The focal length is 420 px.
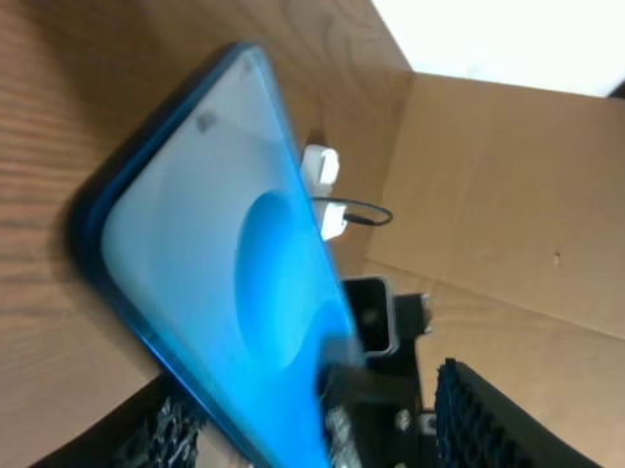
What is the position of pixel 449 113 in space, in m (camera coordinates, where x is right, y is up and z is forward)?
(0.286, 0.251, 0.871)

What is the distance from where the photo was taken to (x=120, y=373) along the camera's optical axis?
32.6 centimetres

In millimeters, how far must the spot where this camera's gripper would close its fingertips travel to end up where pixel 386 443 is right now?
87

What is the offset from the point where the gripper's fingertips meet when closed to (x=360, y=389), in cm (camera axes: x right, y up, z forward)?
(1.5, -2.0, 5.0)

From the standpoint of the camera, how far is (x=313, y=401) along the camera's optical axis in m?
0.13

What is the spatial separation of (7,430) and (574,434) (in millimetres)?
916

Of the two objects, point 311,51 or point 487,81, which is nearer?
point 311,51

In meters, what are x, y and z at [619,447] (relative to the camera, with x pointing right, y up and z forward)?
(0.572, -0.399, 0.764)

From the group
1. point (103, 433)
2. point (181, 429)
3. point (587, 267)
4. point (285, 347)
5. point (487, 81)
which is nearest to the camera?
point (103, 433)

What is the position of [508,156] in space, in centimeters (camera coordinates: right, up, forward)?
(38.9, 15.4, 82.6)

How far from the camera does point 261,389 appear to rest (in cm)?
9.8

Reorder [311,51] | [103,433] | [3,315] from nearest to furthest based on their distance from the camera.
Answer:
[103,433] < [3,315] < [311,51]

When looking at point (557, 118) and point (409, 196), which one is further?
point (409, 196)

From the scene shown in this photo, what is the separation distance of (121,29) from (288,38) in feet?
0.66

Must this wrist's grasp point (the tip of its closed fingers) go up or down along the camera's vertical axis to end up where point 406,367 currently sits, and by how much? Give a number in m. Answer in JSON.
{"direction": "down", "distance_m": 0.035}

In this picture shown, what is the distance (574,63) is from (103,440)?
0.81m

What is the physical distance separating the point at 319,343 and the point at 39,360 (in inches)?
8.31

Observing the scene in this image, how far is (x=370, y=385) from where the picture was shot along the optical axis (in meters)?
0.15

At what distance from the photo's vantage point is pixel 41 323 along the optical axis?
0.25 metres

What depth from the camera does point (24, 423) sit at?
25.9 cm

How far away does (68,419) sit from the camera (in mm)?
291

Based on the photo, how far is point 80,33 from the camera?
225mm

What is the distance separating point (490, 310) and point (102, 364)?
75.4cm

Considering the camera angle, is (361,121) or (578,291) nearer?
(361,121)

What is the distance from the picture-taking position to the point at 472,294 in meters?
0.87

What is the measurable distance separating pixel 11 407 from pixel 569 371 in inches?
34.65

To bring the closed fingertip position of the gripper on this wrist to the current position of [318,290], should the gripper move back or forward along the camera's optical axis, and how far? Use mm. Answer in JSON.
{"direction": "forward", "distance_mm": 41}
